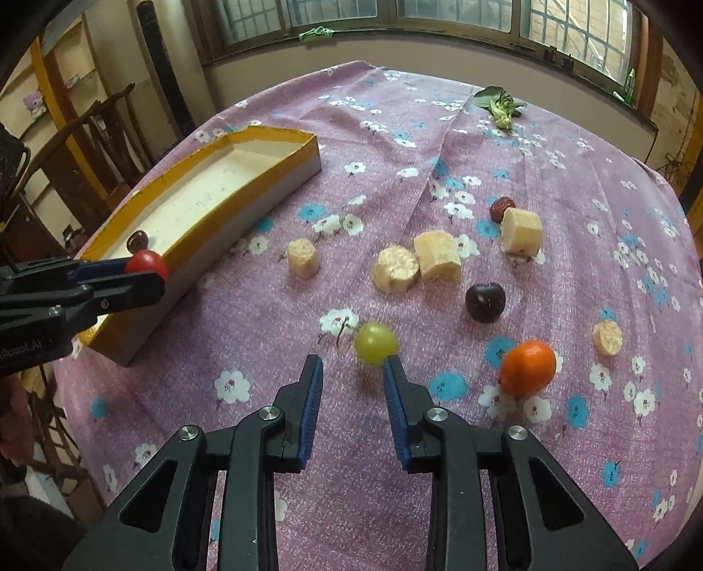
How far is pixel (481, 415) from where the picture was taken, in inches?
Estimated at 5.3 inches.
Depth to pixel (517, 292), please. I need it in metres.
0.174 metres from the camera.
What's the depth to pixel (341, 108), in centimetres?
Roughly 35.0 centimetres.
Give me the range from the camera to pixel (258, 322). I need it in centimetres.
Pixel (258, 322) sits about 18.1 centimetres away.
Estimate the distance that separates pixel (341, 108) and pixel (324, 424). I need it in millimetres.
My estimate is 419 millimetres.
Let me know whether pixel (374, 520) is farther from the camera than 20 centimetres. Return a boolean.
False
